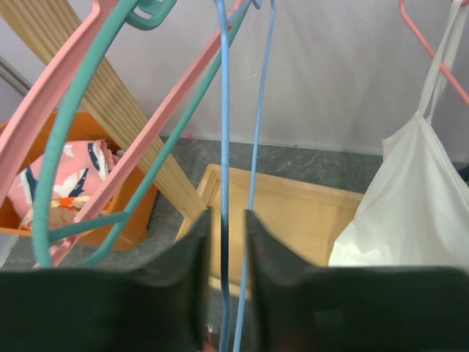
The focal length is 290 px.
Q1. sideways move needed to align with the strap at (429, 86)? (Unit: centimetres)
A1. About 18.3 cm to the right, I think.

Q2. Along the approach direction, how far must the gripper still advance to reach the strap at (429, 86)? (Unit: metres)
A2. Approximately 0.150 m.

